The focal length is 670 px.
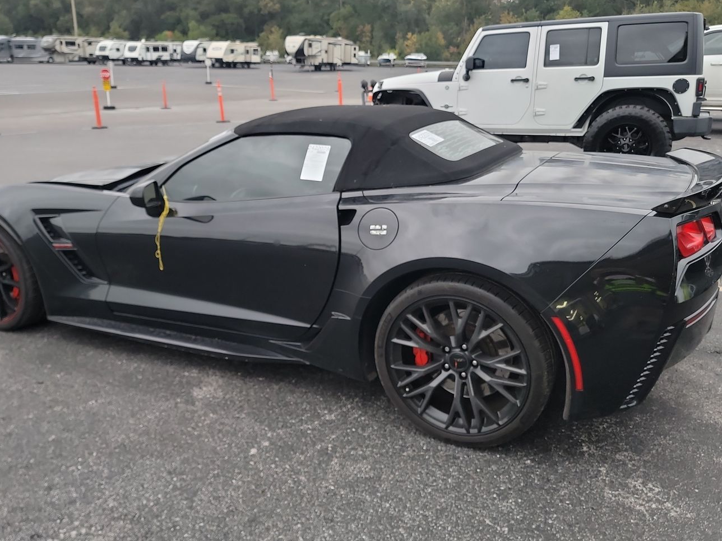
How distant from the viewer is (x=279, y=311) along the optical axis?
10.4 ft

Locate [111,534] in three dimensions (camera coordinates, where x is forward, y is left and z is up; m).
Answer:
(2.37, 0.89, -0.94)

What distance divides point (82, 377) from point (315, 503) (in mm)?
1671

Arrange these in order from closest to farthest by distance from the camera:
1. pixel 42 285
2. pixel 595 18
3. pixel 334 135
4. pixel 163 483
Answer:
1. pixel 163 483
2. pixel 334 135
3. pixel 42 285
4. pixel 595 18

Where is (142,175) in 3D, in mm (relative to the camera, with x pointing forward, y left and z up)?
(4169, 1387, 607)

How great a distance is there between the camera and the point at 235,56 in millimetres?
59396

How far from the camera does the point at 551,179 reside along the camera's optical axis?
306 cm

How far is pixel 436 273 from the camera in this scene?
278cm

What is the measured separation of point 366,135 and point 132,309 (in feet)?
5.19

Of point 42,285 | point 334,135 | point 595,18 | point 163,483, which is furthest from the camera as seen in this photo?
point 595,18

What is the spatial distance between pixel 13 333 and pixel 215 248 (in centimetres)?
171

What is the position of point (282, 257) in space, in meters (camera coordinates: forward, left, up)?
(3.09, 0.37, 0.06)

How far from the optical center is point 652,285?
2472 millimetres

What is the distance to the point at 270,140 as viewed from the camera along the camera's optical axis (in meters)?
3.32

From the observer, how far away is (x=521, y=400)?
2693 millimetres

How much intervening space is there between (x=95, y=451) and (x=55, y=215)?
1.53 metres

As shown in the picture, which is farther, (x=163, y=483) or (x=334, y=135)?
(x=334, y=135)

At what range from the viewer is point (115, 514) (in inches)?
97.4

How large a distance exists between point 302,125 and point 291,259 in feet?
2.30

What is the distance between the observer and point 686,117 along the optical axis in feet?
28.6

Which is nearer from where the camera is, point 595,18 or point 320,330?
point 320,330

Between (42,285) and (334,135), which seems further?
(42,285)

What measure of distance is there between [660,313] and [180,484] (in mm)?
1948
